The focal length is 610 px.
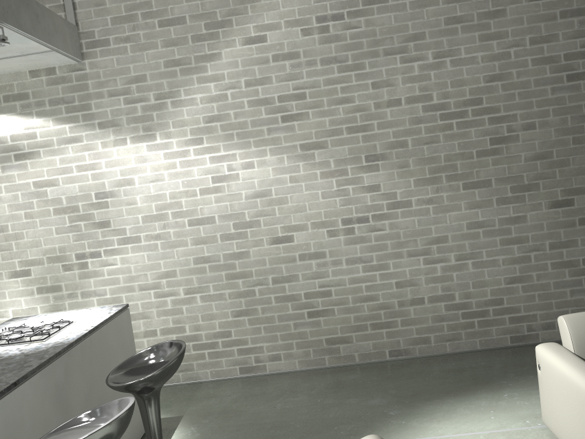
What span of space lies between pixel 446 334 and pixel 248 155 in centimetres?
236

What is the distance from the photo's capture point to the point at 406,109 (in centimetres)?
530

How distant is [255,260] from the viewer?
5.45 meters

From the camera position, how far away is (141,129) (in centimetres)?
540

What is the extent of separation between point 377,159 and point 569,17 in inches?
77.2

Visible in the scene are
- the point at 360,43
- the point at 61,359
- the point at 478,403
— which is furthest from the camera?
the point at 360,43

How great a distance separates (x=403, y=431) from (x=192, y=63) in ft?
11.3

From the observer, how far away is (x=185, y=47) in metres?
5.33

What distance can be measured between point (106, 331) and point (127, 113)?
2202mm

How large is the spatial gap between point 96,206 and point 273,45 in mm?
2130

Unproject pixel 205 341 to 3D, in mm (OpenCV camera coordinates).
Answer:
(-794, 1114, 5517)

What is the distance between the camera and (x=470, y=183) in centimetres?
533

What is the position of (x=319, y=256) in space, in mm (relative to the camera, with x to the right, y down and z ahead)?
(241, 328, 5423)

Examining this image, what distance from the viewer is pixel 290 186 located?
5387 millimetres

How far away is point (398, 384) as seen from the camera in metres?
4.85

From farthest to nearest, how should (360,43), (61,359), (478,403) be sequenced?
(360,43) → (478,403) → (61,359)

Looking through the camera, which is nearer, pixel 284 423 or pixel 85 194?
pixel 284 423

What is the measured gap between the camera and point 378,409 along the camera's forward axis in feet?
14.4

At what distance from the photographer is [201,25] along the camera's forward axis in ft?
17.4

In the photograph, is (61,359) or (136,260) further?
(136,260)

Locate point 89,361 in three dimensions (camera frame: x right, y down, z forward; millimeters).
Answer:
(-1227, 860, 3643)

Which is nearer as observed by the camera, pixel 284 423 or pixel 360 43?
pixel 284 423

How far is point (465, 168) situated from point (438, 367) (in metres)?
1.71
